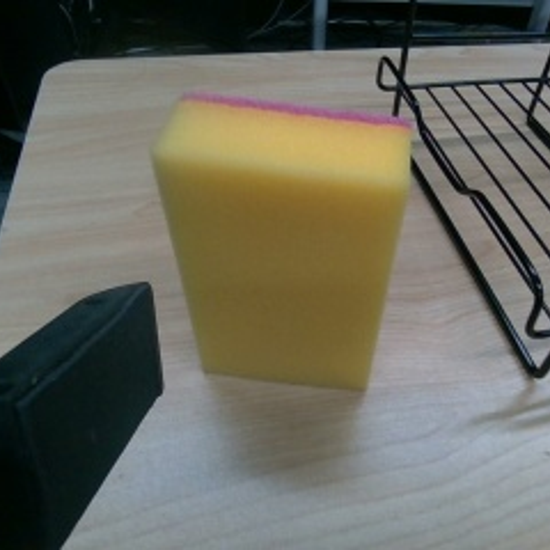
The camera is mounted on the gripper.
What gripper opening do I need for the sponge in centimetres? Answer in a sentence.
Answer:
Width-wise, the sponge comes in at 6.7 centimetres.
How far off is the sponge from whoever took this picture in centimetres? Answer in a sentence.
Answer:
The estimated depth of the sponge from the camera is 13.1 centimetres.
